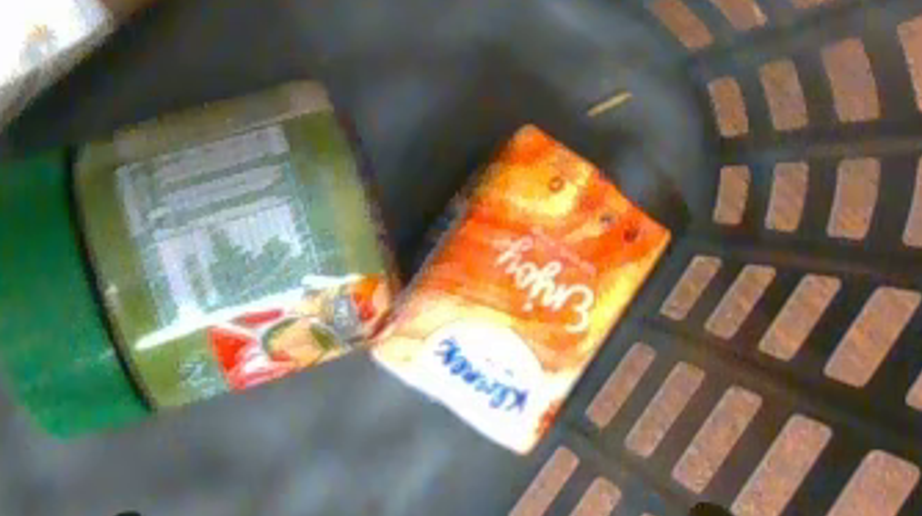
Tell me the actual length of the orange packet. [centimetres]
7.6
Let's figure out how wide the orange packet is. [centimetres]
5.3
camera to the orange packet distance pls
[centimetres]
24.3
